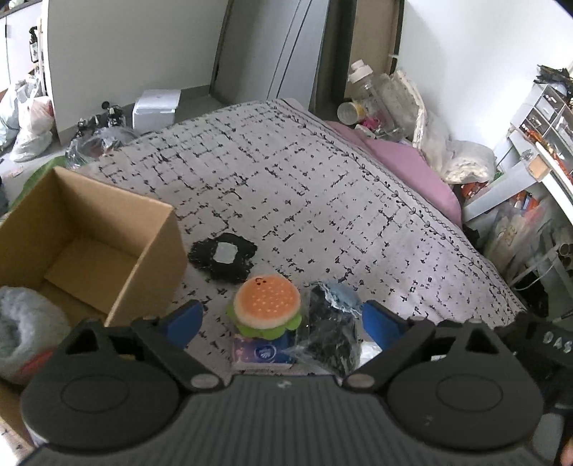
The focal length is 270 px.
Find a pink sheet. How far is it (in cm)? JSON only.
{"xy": [400, 159], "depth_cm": 51.7}
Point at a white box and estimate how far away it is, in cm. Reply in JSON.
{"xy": [154, 110], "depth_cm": 96.0}
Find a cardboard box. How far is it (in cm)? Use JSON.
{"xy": [102, 250], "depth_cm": 23.6}
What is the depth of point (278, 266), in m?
0.291
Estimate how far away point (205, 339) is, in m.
0.222
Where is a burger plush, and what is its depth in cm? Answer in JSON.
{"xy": [265, 308], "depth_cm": 20.3}
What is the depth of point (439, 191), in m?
0.486
